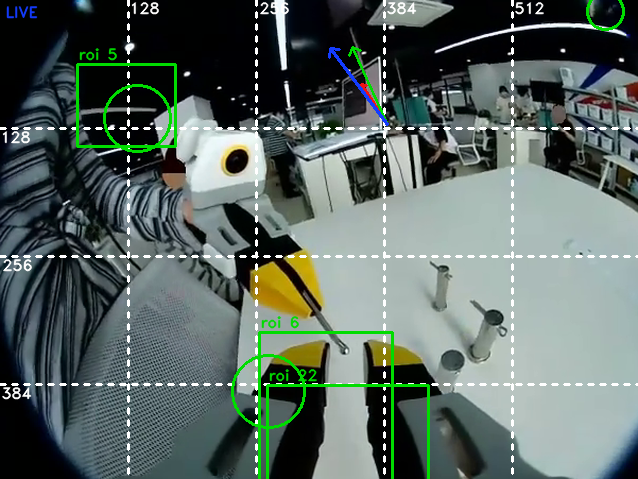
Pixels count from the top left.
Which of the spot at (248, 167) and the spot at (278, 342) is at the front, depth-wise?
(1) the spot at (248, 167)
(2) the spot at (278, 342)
1

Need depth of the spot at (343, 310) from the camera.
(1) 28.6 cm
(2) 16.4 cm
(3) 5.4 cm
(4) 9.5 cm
1

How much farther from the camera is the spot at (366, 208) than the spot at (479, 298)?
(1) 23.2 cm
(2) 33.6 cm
2

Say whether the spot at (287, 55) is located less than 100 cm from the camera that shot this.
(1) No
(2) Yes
1

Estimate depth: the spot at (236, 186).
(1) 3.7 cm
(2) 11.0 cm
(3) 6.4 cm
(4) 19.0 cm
4

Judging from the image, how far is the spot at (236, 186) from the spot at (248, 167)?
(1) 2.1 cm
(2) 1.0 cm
1

